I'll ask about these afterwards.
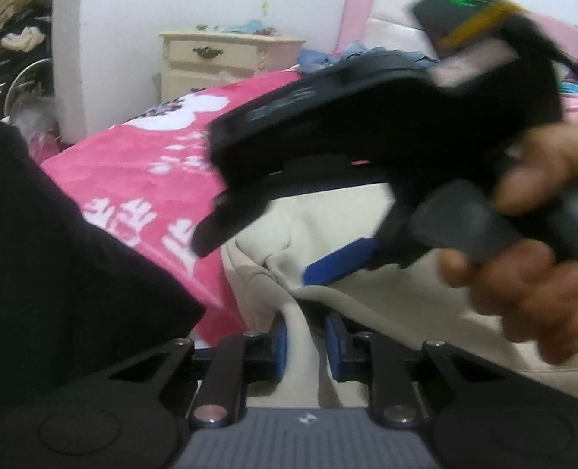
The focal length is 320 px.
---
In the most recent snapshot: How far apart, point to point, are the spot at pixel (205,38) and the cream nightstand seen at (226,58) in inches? 5.4 in
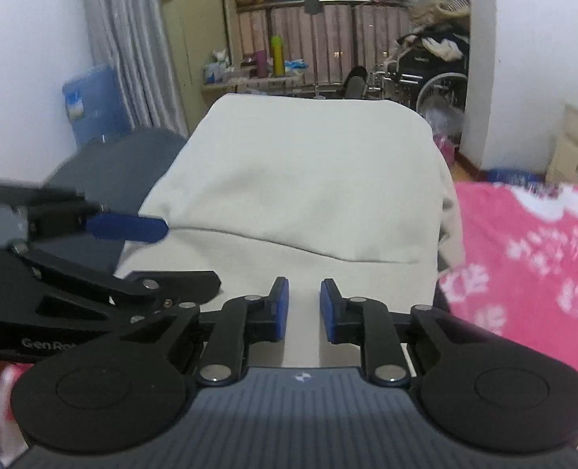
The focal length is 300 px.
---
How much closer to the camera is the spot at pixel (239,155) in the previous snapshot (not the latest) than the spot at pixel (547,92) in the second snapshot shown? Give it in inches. 31.6 in
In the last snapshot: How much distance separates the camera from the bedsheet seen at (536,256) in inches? 10.9 in
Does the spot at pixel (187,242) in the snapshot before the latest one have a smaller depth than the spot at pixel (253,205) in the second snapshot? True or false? false
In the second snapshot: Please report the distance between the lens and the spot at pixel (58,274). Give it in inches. 3.8 in
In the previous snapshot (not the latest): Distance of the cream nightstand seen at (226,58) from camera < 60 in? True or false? true
